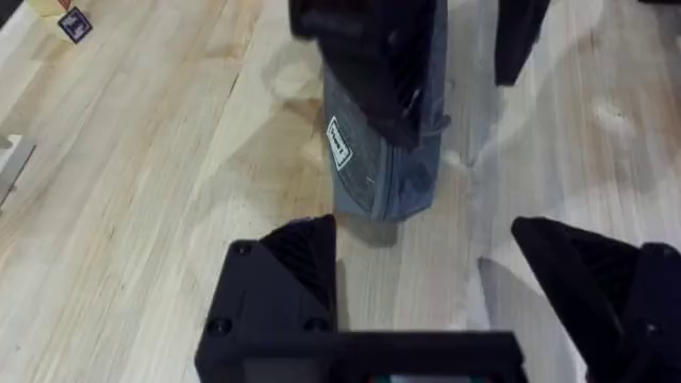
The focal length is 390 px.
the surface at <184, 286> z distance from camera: 29cm.
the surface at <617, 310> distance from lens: 11cm.
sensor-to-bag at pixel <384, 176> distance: 25cm.
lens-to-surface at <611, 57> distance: 35cm.
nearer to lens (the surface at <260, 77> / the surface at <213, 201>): The surface at <213, 201>.
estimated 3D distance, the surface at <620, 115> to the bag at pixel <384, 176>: 23cm.
